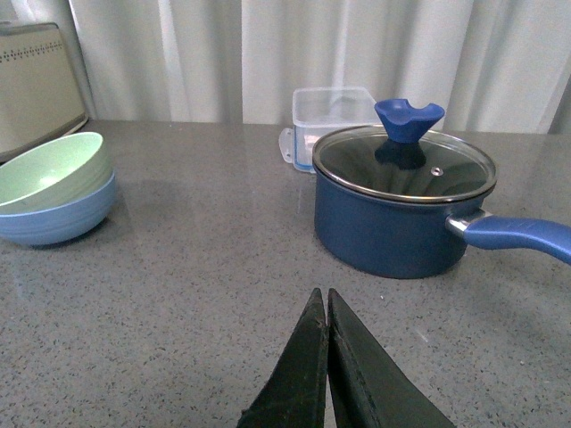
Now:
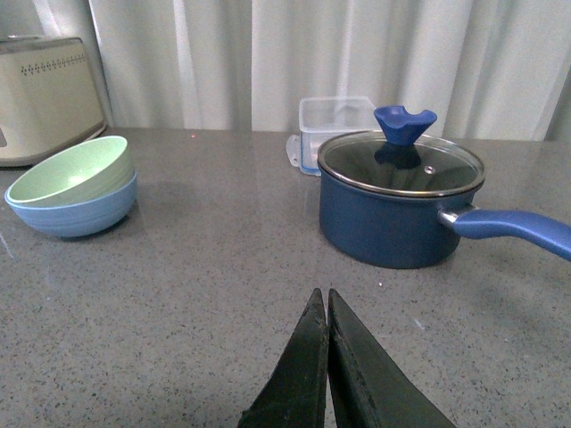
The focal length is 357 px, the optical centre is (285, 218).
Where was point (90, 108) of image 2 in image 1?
[70, 100]
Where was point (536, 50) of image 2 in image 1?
[543, 38]
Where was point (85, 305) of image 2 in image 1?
[53, 325]
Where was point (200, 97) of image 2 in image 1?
[187, 88]
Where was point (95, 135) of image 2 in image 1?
[75, 130]
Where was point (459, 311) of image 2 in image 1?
[468, 328]
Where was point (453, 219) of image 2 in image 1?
[463, 228]
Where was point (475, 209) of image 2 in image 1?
[485, 215]
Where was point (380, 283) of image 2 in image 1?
[381, 296]
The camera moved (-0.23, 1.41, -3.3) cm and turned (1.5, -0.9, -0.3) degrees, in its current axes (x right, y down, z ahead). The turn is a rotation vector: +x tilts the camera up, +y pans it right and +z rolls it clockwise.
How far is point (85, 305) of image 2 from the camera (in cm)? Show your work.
In image 1: (53, 325)
Lens distortion: small
Without the rotation = (53, 325) rotated by (-1.5, 0.9, 0.3) degrees = (58, 333)
Disparity in y = 333 - 305 = 28 px
Pixels from centre = 333 - 218 = 115 px
Depth = (focal length * move down - pixels from centre * move ahead) / disparity = (357 * 1.41 - 115 * (-3.3)) / 28 = (503.37 - (-379.5)) / 28 = 882.87 / 28 = 31.5 cm
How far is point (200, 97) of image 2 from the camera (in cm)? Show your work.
In image 1: (187, 88)
Lens distortion: small
Without the rotation = (187, 88) rotated by (-1.5, 0.9, 0.3) degrees = (195, 99)
Disparity in x = 195 - 200 = -5 px, too small to triangulate
Estimated depth: about 73.4 cm
